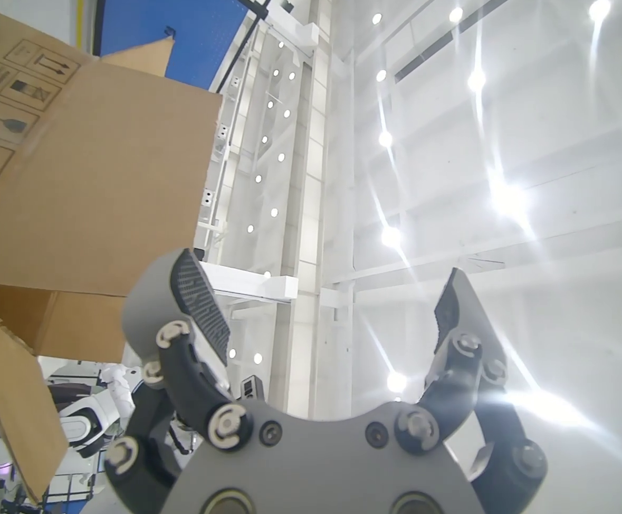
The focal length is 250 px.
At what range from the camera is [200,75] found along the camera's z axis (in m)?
2.314

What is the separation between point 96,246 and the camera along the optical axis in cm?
16.7

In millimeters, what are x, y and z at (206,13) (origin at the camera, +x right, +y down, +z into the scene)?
(-810, -1853, 1823)

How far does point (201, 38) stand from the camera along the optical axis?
2.004 meters

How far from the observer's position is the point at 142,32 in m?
1.972

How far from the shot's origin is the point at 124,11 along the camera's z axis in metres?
1.825

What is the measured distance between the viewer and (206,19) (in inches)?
73.32

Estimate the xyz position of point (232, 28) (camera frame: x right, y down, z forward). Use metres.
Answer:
(-0.630, -1.804, 1.912)

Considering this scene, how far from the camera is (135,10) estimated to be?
5.957 ft

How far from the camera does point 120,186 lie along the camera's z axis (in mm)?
186

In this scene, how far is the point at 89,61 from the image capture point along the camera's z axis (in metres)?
0.218
